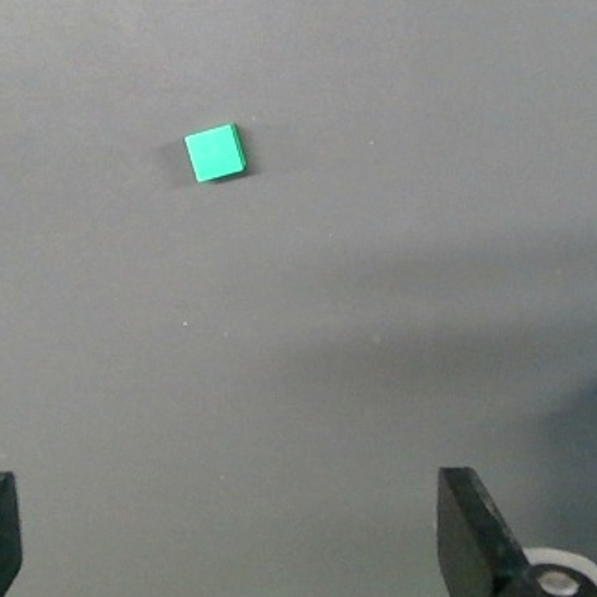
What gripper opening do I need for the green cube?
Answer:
3.9 cm
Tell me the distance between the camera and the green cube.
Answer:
53.4 cm
